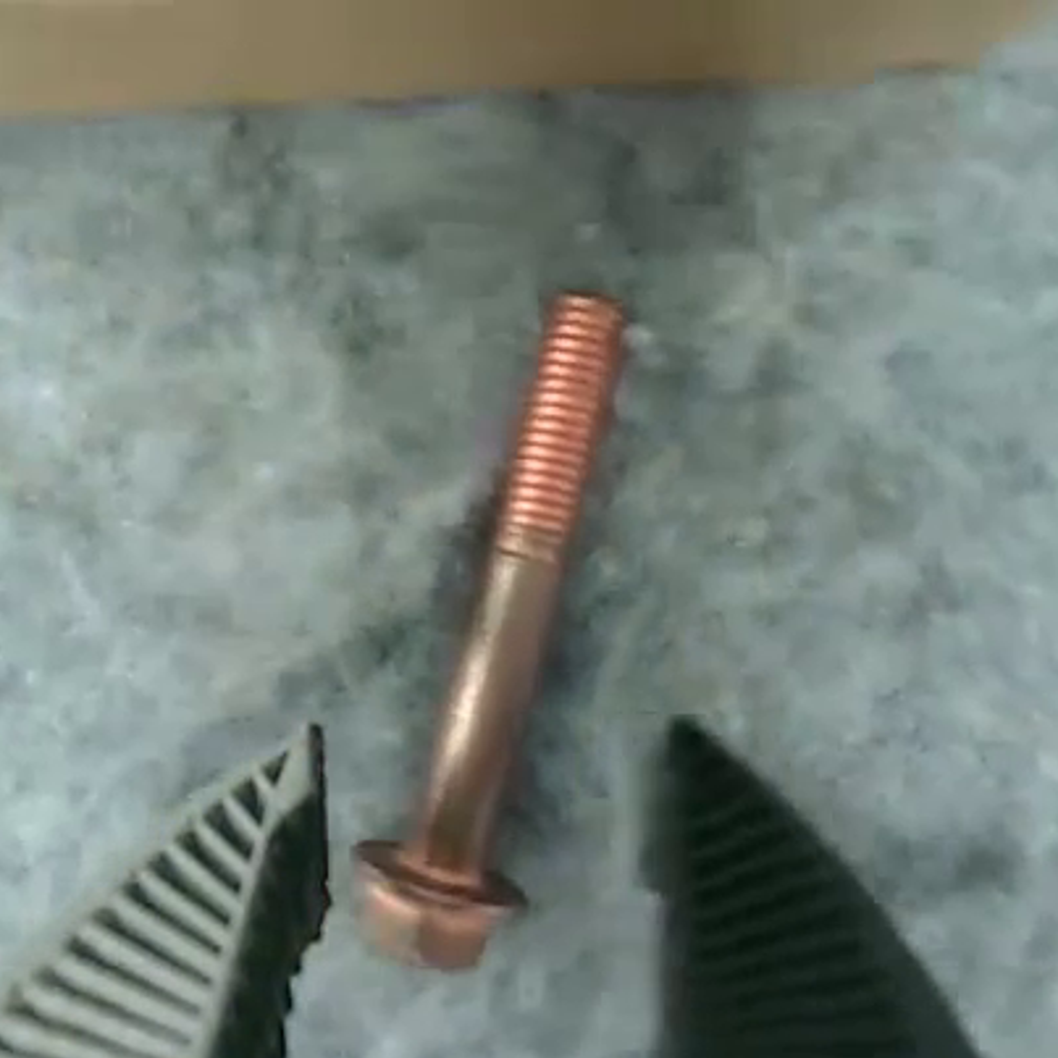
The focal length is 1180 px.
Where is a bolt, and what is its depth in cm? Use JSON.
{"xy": [492, 631], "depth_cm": 12.2}
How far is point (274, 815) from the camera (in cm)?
11.1
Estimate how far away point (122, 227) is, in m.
0.12
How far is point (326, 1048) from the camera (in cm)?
13.1
